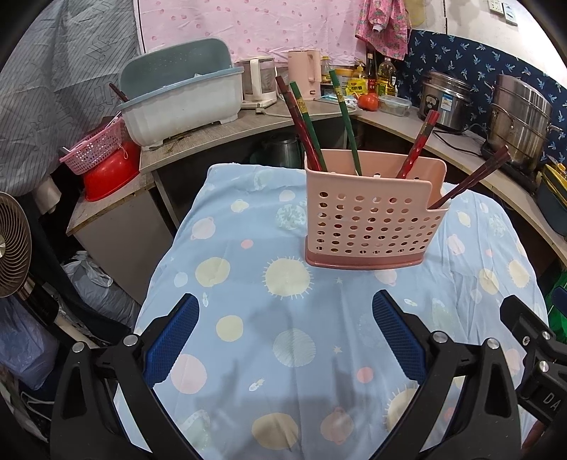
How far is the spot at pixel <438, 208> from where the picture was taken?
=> Approximately 8.9 inches.
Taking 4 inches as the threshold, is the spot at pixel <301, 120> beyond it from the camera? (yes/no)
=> Yes.
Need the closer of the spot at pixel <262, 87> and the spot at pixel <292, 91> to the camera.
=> The spot at pixel <292, 91>.
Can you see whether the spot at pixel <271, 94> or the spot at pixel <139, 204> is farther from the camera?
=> The spot at pixel <271, 94>.
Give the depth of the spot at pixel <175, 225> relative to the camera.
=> Approximately 26.5 inches.
